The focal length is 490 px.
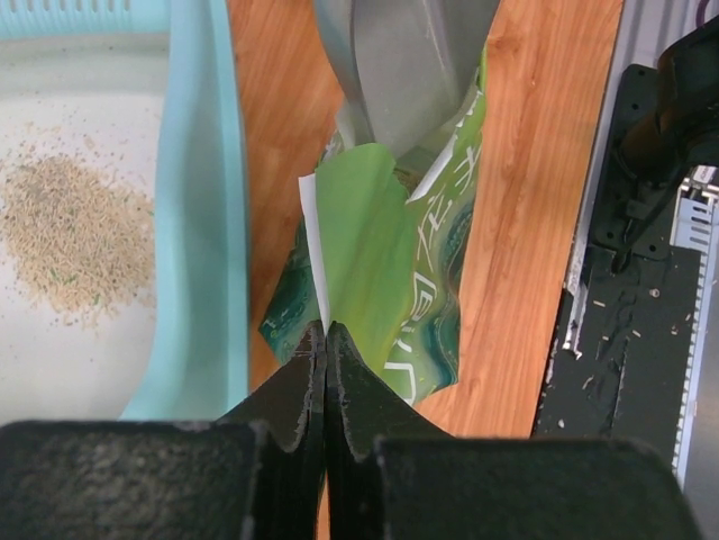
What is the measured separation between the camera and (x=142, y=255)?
0.430 meters

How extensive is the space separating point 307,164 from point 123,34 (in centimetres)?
19.2

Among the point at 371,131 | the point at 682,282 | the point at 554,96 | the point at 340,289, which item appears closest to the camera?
the point at 340,289

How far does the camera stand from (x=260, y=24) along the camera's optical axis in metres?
0.501

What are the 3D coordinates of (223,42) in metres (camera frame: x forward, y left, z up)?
(0.383, 0.110, 0.182)

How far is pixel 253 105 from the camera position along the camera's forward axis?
1.570 feet

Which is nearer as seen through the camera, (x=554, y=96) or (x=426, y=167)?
(x=426, y=167)

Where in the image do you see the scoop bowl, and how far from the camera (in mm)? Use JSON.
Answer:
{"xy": [407, 68], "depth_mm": 198}

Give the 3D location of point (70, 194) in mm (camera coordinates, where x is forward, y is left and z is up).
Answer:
(435, 270, 71)

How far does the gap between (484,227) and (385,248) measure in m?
0.305

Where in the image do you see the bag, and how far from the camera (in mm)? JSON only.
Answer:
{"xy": [373, 270], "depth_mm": 176}

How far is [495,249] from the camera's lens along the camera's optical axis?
0.462 meters

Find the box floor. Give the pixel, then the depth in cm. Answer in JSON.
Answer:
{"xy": [75, 248], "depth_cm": 42.6}

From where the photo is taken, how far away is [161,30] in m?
0.397

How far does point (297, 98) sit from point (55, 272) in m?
0.281

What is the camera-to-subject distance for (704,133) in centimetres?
37.4

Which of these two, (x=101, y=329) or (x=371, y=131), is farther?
(x=101, y=329)

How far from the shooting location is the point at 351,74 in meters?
0.190

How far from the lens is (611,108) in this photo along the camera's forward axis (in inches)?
19.90

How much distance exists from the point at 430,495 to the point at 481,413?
0.422 metres
